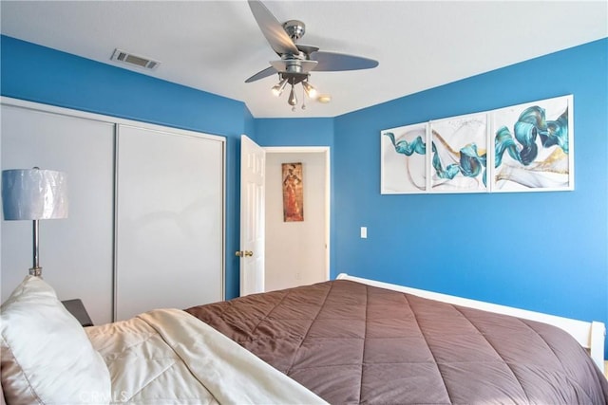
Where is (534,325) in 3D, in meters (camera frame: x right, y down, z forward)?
(1.03, 0.55, 1.40)

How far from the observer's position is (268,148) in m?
3.53

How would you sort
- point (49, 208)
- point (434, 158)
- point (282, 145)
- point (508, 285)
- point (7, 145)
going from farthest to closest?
point (282, 145)
point (434, 158)
point (508, 285)
point (7, 145)
point (49, 208)

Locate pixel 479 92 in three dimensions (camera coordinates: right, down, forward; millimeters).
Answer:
(1371, -862, 2445)

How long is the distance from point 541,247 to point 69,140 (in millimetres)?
3302

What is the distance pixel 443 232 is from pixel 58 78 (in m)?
3.07

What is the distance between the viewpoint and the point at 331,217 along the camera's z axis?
11.6 feet

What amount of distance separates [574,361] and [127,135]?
2912 mm

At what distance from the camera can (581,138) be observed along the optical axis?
197cm

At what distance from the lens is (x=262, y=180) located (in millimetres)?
3457

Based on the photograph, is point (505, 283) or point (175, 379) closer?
point (175, 379)

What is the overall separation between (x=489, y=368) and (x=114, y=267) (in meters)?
2.40

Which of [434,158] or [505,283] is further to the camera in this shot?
[434,158]

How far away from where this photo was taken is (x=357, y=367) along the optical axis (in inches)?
40.8

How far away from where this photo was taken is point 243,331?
1367 millimetres

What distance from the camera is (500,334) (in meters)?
1.30

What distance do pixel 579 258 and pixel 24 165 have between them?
3540mm

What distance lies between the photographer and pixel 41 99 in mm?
1997

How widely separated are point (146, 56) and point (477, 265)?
9.43 feet

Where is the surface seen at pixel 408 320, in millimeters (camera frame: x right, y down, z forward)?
(496, 556, 1476)

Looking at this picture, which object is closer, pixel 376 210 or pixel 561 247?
pixel 561 247

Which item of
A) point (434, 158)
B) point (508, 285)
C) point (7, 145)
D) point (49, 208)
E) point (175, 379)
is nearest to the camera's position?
point (175, 379)

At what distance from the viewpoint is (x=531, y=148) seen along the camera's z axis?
2.17 m
